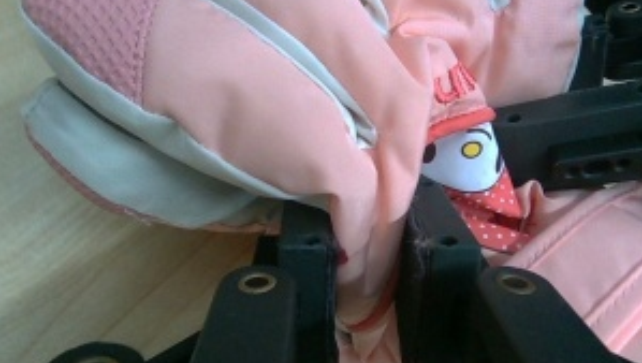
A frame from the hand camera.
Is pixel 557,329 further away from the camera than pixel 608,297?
No

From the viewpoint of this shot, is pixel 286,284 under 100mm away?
Yes

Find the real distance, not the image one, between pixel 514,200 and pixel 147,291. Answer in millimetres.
94mm

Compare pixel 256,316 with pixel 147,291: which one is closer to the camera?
Pixel 256,316

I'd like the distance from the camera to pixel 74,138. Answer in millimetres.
74mm

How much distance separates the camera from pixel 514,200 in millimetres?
94mm

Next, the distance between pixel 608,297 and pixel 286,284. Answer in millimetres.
57mm

